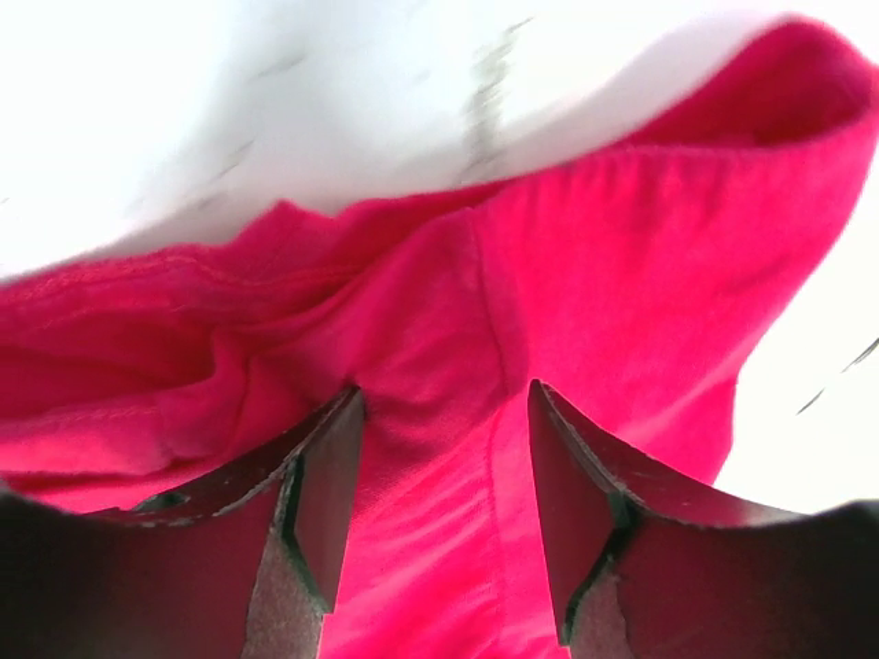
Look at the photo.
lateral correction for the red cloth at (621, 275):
53 millimetres to the right
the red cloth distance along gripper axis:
34 millimetres
